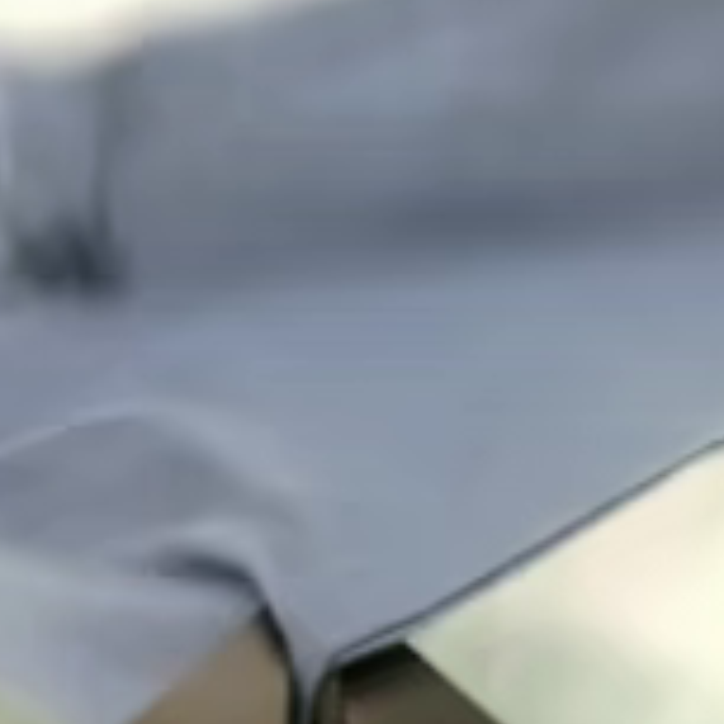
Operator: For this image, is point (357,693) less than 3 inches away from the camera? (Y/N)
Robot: N.
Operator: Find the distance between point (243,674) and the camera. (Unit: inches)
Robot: 5.9 inches.
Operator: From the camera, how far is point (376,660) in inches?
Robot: 6.2 inches.
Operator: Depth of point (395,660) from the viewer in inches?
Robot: 6.2 inches.
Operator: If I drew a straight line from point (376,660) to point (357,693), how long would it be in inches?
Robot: 0.4 inches.
